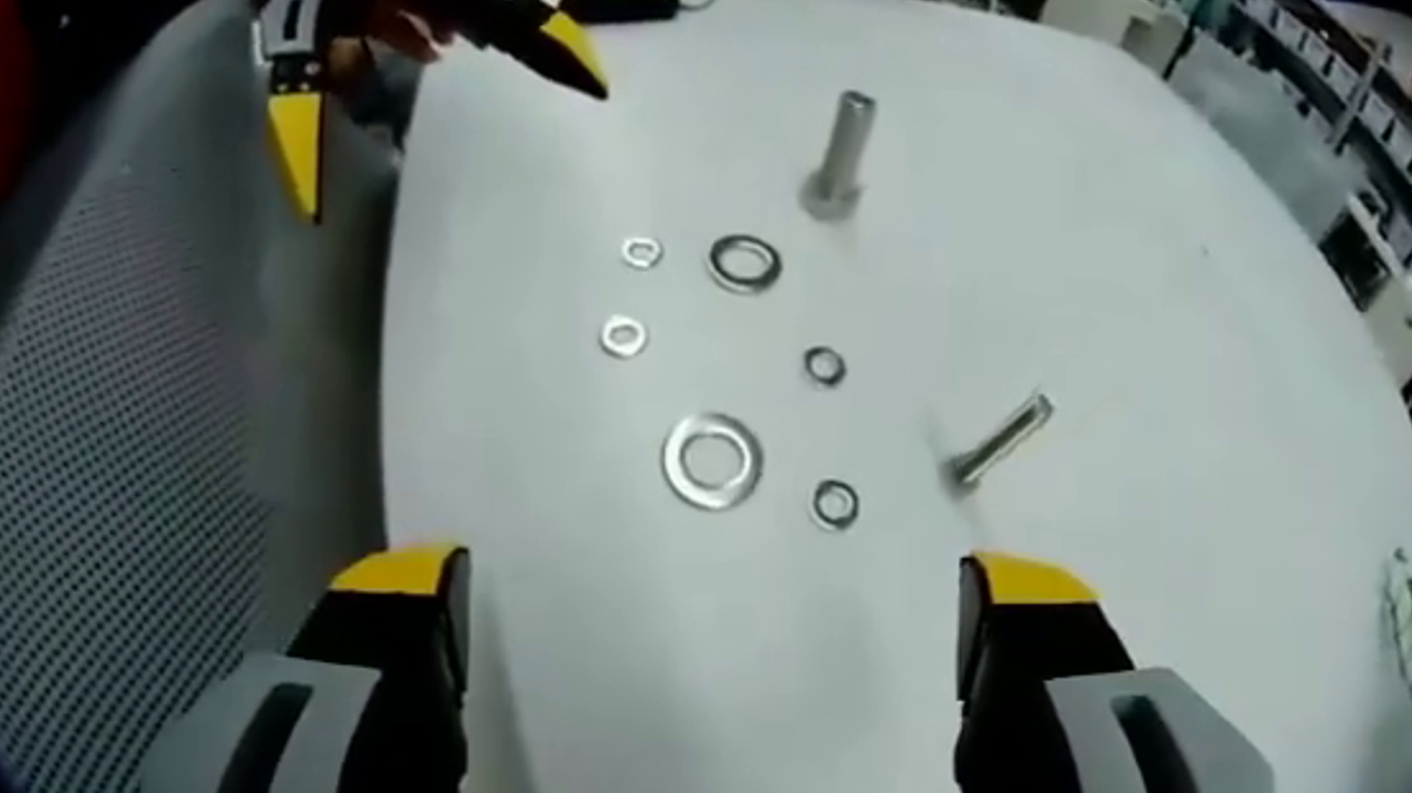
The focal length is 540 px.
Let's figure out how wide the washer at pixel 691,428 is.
3.5cm
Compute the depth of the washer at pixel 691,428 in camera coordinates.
19.9cm
